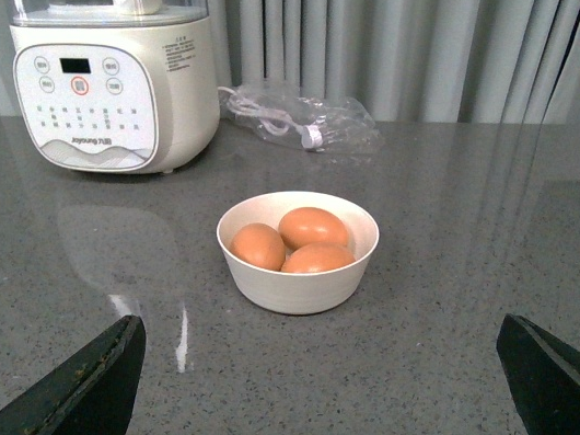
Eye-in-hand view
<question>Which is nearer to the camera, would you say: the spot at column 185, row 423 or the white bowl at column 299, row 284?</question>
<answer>I'd say the spot at column 185, row 423.</answer>
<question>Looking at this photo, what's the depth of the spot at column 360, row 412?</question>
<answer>Roughly 240 mm.</answer>
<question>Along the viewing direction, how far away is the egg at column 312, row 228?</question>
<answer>About 342 mm from the camera.</answer>
